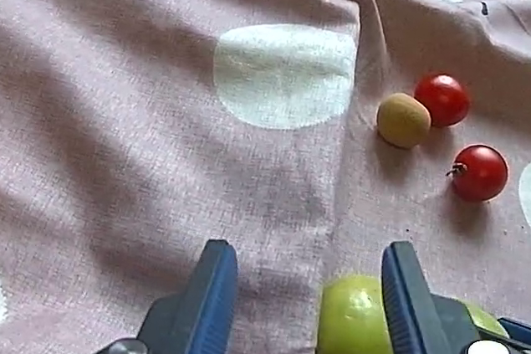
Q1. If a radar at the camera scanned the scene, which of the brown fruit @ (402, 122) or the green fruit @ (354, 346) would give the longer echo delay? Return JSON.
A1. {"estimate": "the brown fruit"}

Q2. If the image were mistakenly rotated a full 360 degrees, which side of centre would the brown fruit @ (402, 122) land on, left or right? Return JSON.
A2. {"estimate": "right"}

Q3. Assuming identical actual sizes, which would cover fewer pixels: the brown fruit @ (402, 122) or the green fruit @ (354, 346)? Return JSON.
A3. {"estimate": "the brown fruit"}

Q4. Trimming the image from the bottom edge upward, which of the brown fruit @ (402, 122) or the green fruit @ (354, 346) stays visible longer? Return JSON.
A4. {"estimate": "the brown fruit"}

